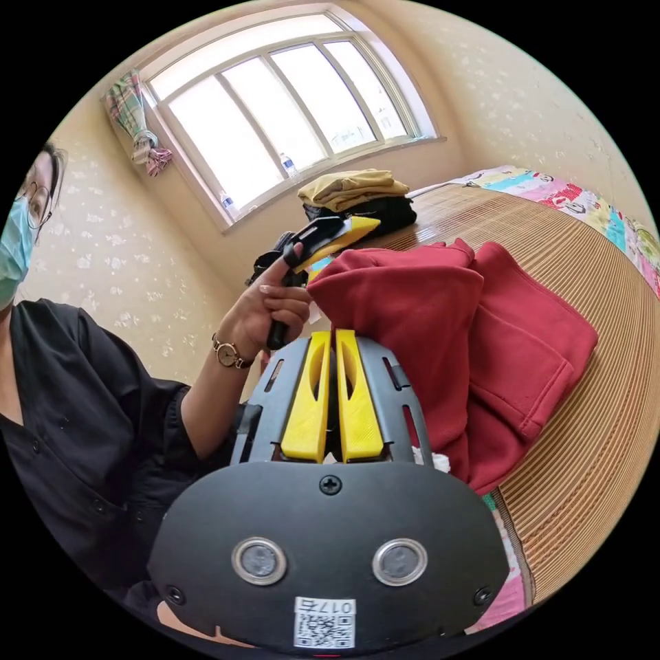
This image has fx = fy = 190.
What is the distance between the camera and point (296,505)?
Roughly 3.9 cm.
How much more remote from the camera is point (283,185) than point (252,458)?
Roughly 113.9 cm.
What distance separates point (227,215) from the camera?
Roughly 121.3 cm from the viewpoint.
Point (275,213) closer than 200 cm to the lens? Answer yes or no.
Yes
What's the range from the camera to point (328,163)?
It's roughly 114.5 cm from the lens.
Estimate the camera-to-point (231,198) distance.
It's about 119.5 cm away.
